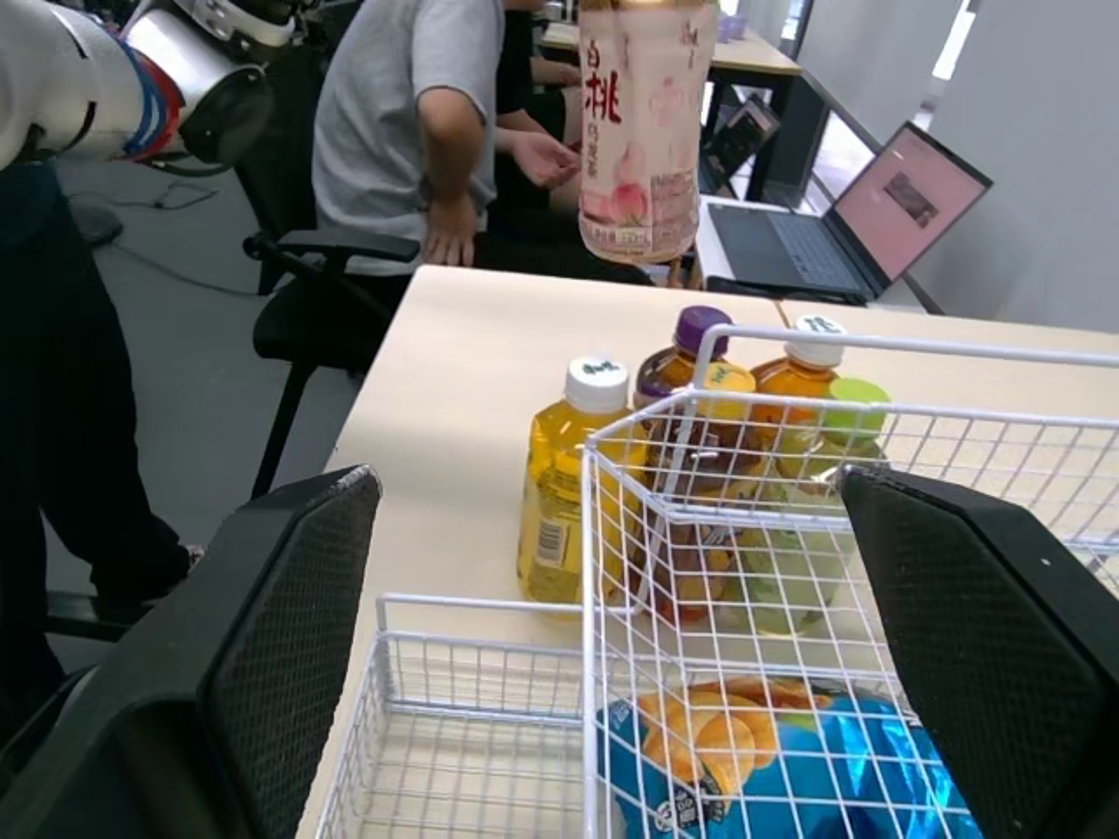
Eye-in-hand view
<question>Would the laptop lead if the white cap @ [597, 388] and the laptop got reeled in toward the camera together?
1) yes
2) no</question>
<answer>2</answer>
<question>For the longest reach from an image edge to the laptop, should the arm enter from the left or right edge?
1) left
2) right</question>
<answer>1</answer>
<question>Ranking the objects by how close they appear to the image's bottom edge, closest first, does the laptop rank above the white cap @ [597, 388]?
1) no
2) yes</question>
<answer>1</answer>
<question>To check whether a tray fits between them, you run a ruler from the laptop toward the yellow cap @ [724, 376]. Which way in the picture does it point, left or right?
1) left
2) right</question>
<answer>1</answer>
